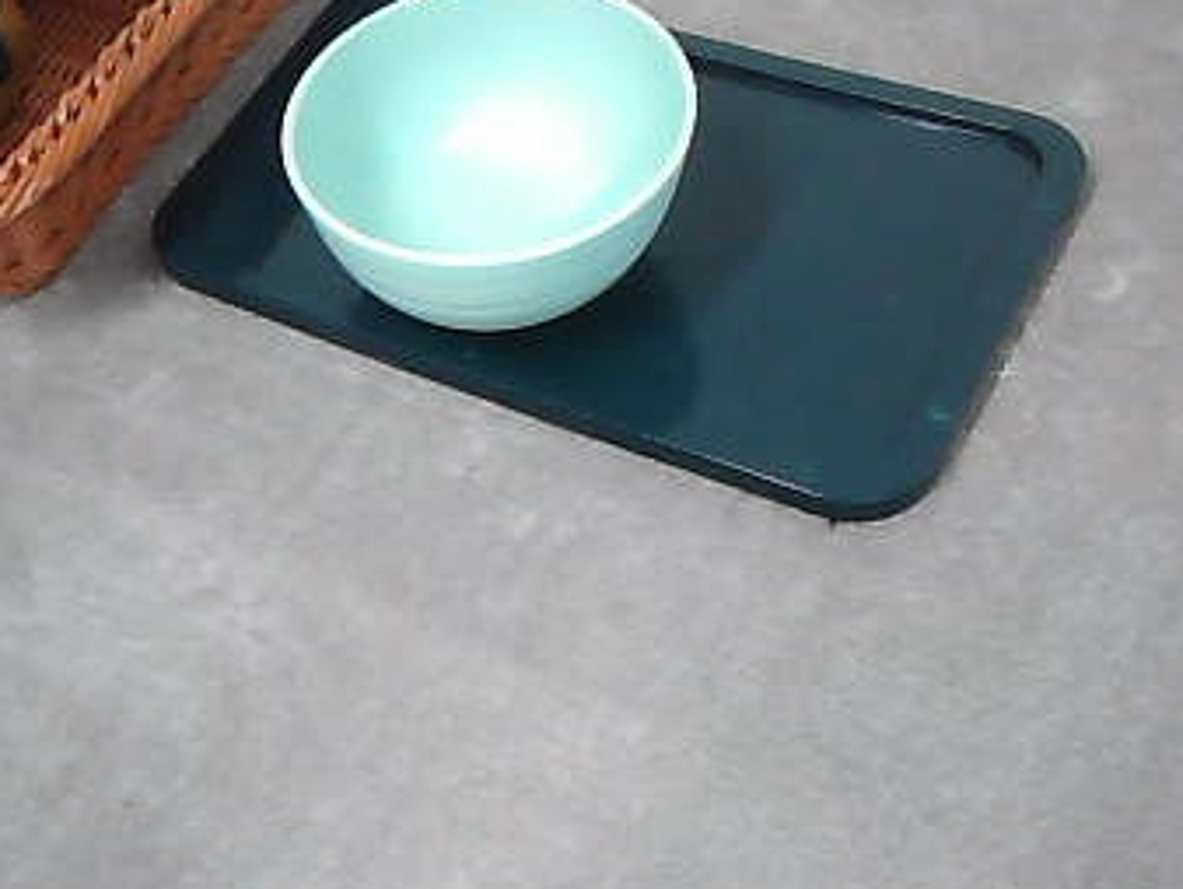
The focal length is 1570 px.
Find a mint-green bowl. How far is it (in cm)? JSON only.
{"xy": [488, 138], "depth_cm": 50.8}
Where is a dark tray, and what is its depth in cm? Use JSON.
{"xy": [799, 348], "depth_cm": 46.7}
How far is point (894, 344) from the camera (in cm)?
46.2
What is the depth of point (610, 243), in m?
0.44
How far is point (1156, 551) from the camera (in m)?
0.42
